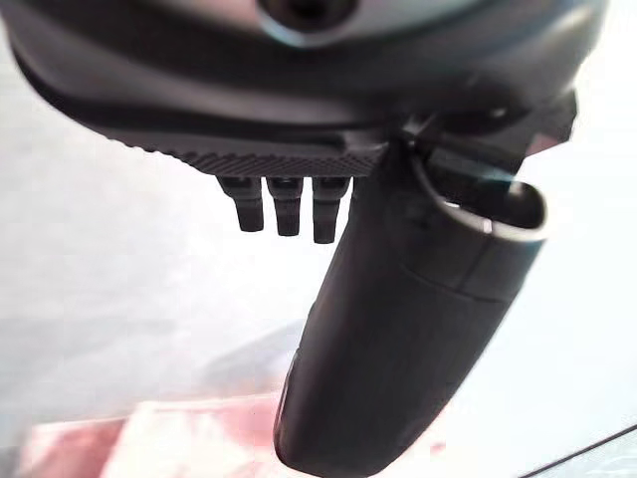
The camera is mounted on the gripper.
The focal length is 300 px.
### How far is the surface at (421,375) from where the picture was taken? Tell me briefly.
About 6.3 cm.

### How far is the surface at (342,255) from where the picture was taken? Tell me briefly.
About 6.6 cm.

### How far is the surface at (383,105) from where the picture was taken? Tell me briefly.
About 4.6 cm.

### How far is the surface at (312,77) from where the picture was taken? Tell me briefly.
About 4.2 cm.

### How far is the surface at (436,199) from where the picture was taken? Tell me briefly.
About 5.1 cm.

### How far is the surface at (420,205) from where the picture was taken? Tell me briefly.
About 5.2 cm.

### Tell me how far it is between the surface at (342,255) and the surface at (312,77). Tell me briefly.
Approximately 3.6 cm.

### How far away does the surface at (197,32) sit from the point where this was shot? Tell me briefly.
3.9 cm from the camera.

